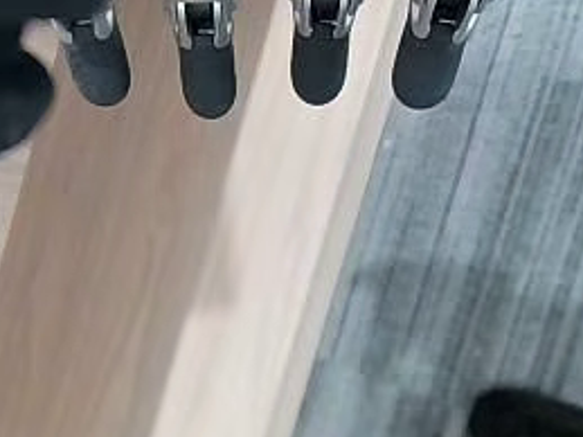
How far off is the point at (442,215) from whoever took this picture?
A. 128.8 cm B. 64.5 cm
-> B. 64.5 cm
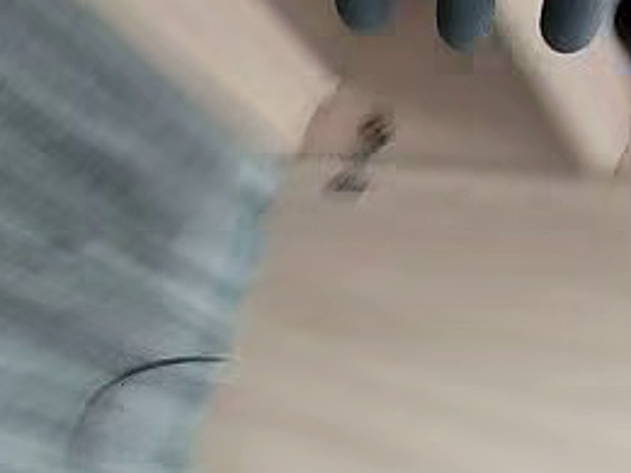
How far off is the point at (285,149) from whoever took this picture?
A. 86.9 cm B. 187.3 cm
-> A. 86.9 cm
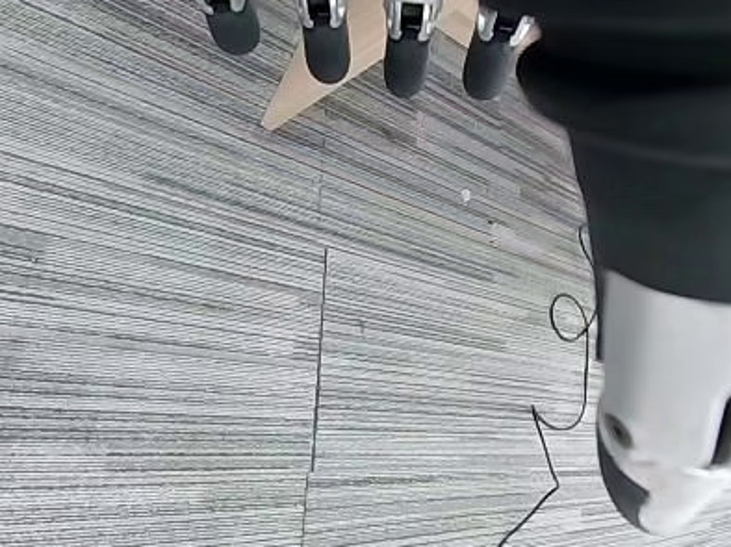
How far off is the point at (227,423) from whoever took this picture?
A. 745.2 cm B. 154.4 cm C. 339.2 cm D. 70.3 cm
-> D. 70.3 cm
